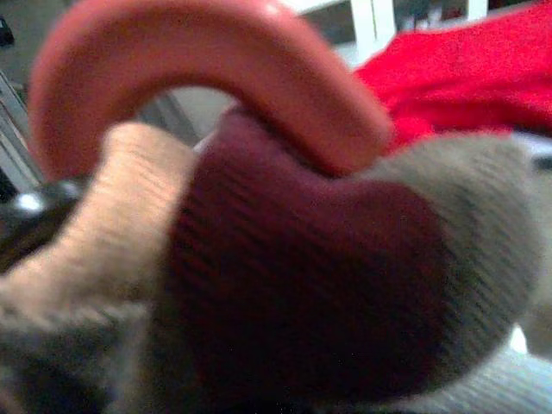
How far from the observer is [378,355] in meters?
0.06

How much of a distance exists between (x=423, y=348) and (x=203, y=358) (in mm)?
39

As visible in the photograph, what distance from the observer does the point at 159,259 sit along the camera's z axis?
6.1 cm

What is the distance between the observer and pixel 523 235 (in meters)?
0.06

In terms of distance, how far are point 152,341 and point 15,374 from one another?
24mm

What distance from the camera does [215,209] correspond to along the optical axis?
0.200ft

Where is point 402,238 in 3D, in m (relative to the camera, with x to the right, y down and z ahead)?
(0.022, 0.005, 0.061)

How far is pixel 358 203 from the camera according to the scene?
62mm

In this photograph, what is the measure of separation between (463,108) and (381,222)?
1.012 feet

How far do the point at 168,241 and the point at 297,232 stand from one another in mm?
22

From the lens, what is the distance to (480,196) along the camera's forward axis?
6.1cm

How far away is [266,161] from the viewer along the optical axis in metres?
0.06

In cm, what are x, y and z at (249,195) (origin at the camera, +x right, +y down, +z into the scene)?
(-0.5, -0.2, 6.1)

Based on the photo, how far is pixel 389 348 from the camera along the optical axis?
0.199 feet

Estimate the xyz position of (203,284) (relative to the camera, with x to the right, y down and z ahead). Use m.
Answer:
(-0.012, 0.013, 0.058)

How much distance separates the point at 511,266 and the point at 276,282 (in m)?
0.04

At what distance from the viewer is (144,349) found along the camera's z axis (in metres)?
0.06
